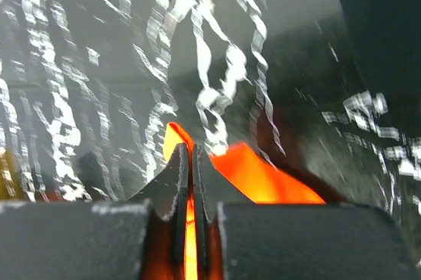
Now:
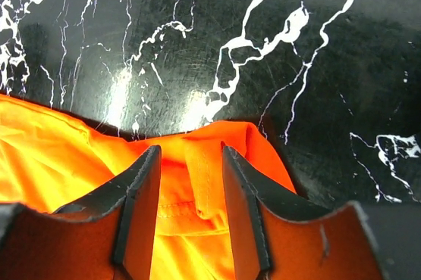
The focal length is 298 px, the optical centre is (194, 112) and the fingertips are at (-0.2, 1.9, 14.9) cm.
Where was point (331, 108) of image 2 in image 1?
[298, 105]
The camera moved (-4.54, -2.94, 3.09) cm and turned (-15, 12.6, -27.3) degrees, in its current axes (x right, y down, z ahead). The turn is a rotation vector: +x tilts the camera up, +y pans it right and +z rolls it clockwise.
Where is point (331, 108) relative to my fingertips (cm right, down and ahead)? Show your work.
Same point in image 1: (298, 105)
Lens distortion: small
Corrected for the turn = (298, 105) rotated by (15, -12.6, 27.3) degrees = (242, 63)
Disparity in x = 242 − 331 = -89 px
Pixels from centre = 242 − 194 = 48 px
Depth = (focal length × move right − pixels from centre × move ahead) / disparity = (298 × (-4.54) − 48 × 3.09) / (-89) = (-1352.92 − 148.32) / (-89) = -1501.24 / (-89) = 16.9 cm
Right of the camera = (x − centre x) × depth / focal length = (331 − 194) × 16.9 / 298 = 7.8 cm
Down from the camera = (y − centre y) × depth / focal length = (108 − 112) × 16.9 / 298 = -0.2 cm
Offset = (right, down, depth) − fingertips = (7.8, -0.2, 16.9) − (-0.2, 1.9, 14.9) = (8.0, -2.1, 2.0) cm
Between the fingers? no
